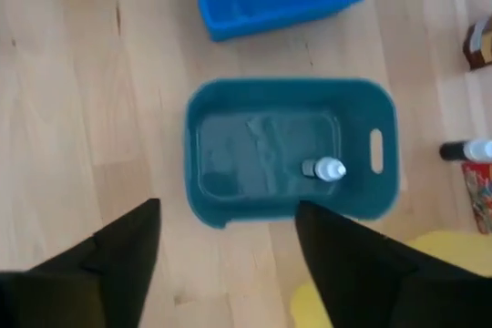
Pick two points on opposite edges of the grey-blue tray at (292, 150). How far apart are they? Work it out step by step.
Real size ≈ 10.7 cm
Edge pixels: (288, 78), (293, 215)
Size in the image = √((293 - 288)² + (215 - 78)²) = 137 px
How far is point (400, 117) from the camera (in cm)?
28.0
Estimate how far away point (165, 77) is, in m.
0.258
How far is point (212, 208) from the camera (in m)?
0.241
